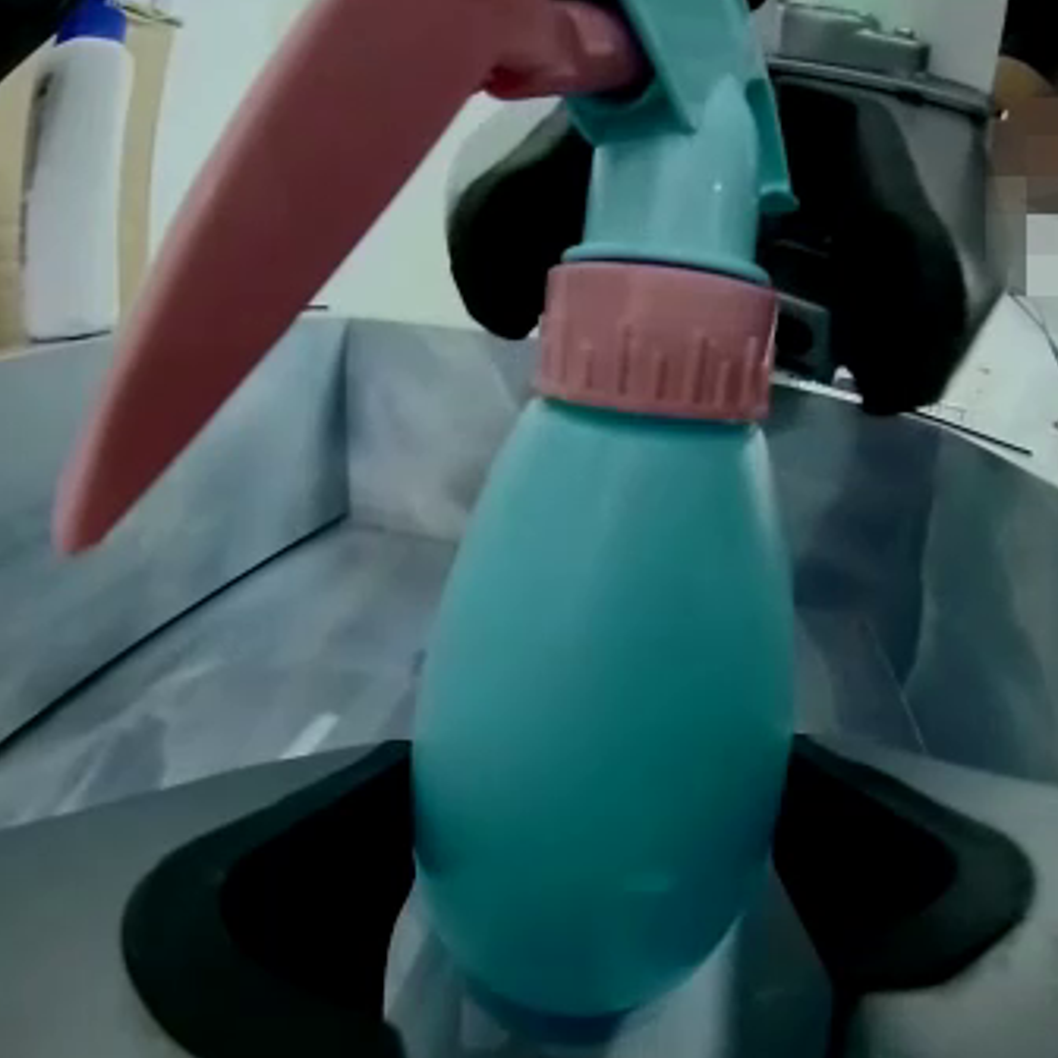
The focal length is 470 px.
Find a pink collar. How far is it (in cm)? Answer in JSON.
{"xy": [653, 338], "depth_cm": 5.5}
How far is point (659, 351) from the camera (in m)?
0.055
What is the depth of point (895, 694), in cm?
20.5
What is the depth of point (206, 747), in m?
0.130
